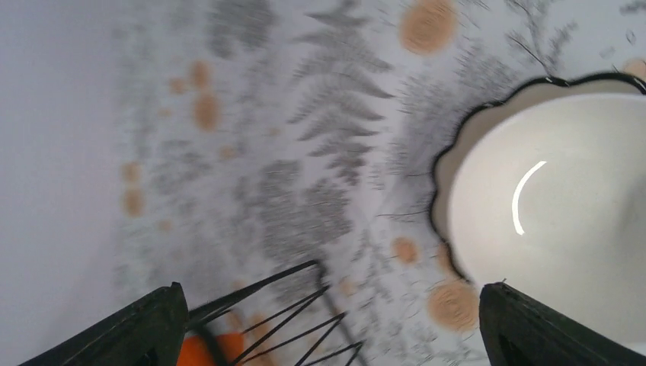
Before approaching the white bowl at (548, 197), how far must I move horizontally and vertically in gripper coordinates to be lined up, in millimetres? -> Right by 144 millimetres / down by 29 millimetres
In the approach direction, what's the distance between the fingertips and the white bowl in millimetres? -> 121 millimetres
